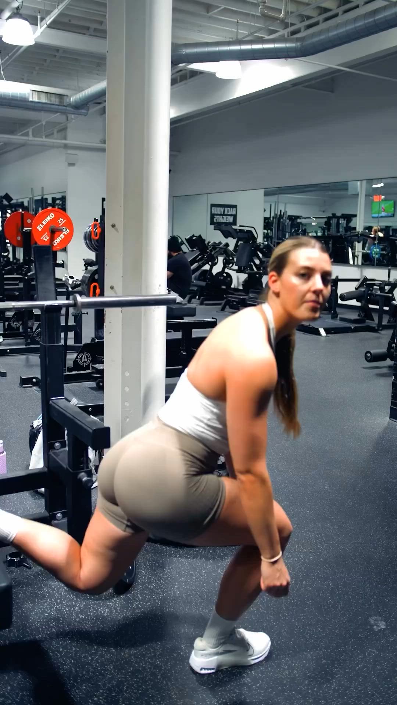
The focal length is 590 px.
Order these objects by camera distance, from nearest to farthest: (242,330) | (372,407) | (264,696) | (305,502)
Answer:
(242,330) < (264,696) < (305,502) < (372,407)

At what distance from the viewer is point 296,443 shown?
367 centimetres

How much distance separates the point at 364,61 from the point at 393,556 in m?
7.48

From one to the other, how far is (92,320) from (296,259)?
828cm

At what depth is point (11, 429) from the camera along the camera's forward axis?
3.75 metres

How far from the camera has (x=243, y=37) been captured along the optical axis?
26.1ft

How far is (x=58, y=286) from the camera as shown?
24.5 feet

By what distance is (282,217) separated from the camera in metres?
11.0

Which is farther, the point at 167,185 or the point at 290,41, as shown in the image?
the point at 290,41

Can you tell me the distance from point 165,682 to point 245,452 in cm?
86

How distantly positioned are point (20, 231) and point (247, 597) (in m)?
5.71

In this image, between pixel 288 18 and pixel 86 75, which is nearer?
pixel 288 18

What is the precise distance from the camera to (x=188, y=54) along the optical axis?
6984 millimetres

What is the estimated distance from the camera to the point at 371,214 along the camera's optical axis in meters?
9.38

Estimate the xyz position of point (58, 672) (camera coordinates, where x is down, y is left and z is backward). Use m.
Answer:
(0.91, 0.40, -1.66)

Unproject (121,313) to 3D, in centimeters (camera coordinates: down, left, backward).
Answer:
(-15, 29, -223)

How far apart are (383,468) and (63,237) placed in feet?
12.6

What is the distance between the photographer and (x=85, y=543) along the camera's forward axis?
1.49 meters

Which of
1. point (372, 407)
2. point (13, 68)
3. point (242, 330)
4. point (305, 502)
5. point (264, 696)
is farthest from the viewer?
point (13, 68)

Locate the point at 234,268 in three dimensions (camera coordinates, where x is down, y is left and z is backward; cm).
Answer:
(-168, -72, -1177)

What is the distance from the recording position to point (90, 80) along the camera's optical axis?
36.9ft

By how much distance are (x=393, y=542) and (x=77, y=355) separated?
11.0 ft
